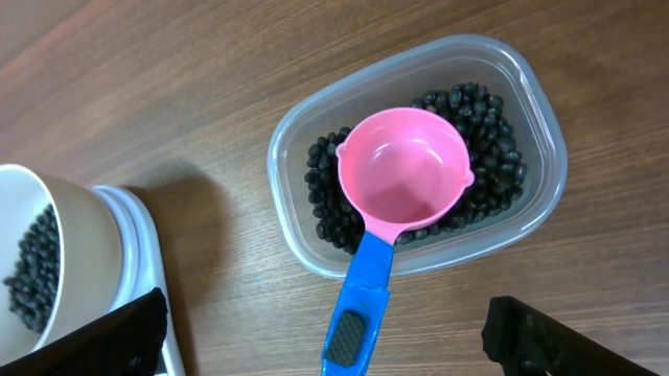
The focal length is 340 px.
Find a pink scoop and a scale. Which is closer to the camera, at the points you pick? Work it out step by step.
Pink scoop: at (405, 172), depth: about 22.4 cm
Scale: at (142, 259), depth: about 32.0 cm
Depths: 22.4 < 32.0
Closer: pink scoop
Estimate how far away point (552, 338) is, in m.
0.071
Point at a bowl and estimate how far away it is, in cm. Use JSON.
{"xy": [91, 255], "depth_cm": 26.8}
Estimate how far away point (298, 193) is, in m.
0.230
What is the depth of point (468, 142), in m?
0.214
